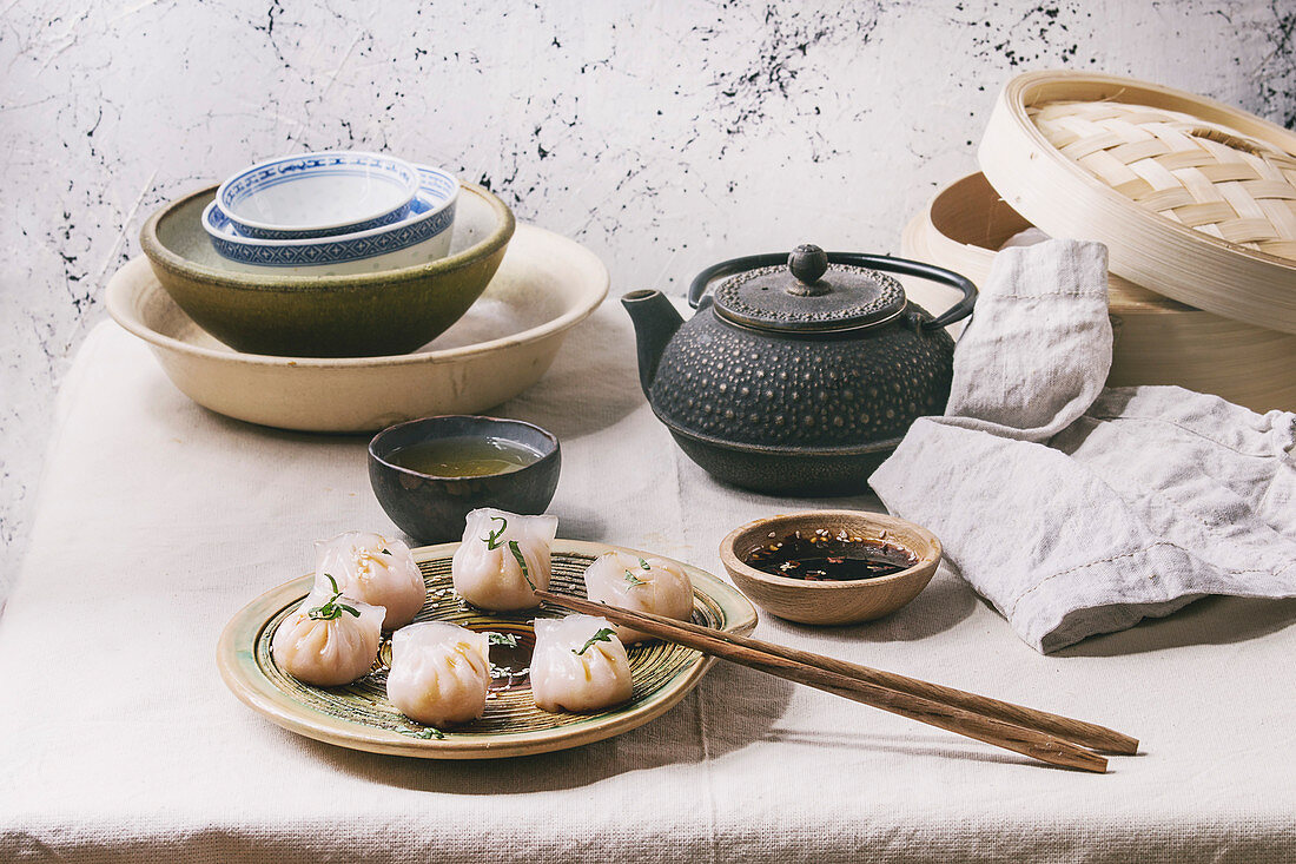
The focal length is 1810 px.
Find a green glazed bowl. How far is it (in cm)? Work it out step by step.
Location: (326, 297)
Edge pixels: (164, 287), (490, 279)
Apparent span = sqrt((490 - 164)^2 + (287 - 279)^2) = 326 px
Actual span ≈ 16.3 cm
Depth = focal length * actual span / apparent span = 1810 * 16.3 / 326 = 90.5 cm
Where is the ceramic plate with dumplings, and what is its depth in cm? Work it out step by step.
Location: (513, 692)
Edge pixels: (229, 684), (753, 626)
Apparent span = sqrt((753 - 229)^2 + (684 - 626)^2) = 527 px
Actual span ≈ 19.8 cm
Depth = focal length * actual span / apparent span = 1810 * 19.8 / 527 = 68.0 cm
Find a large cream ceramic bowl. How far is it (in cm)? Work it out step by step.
Location: (379, 384)
Edge pixels: (166, 373), (601, 298)
Apparent span = sqrt((601 - 166)^2 + (373 - 298)^2) = 441 px
Actual span ≈ 22.3 cm
Depth = focal length * actual span / apparent span = 1810 * 22.3 / 441 = 91.5 cm
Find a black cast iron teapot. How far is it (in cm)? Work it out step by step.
Location: (798, 368)
Edge pixels: (642, 383), (953, 347)
Apparent span = sqrt((953 - 642)^2 + (383 - 347)^2) = 313 px
Actual span ≈ 14.3 cm
Depth = focal length * actual span / apparent span = 1810 * 14.3 / 313 = 82.7 cm
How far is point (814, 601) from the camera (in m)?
0.735
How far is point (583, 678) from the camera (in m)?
0.664
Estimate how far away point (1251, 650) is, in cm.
73.5
